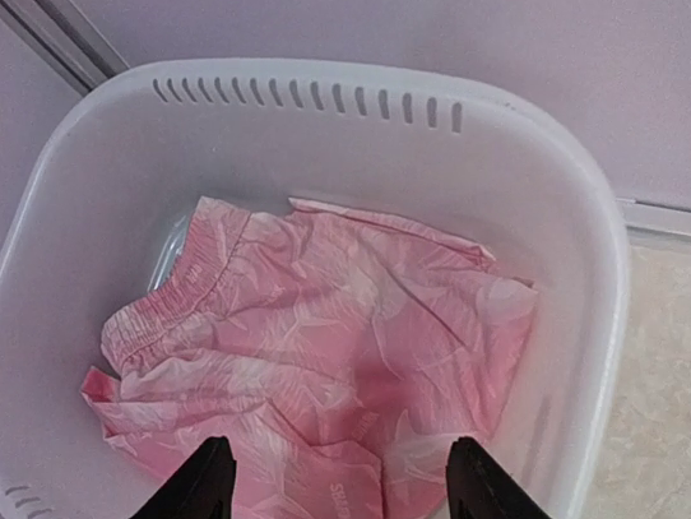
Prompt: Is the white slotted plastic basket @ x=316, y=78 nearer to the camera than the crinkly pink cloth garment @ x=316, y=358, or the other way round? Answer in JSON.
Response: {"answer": "white slotted plastic basket"}

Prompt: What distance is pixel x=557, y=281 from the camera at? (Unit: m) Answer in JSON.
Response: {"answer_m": 0.196}

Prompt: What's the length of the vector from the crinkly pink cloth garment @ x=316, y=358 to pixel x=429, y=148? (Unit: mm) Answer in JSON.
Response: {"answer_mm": 153}

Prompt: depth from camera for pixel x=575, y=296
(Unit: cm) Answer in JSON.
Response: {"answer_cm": 17.4}

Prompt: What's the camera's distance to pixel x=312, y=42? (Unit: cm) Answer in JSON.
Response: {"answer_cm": 22.3}

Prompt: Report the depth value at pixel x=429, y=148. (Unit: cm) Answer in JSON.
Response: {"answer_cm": 20.8}

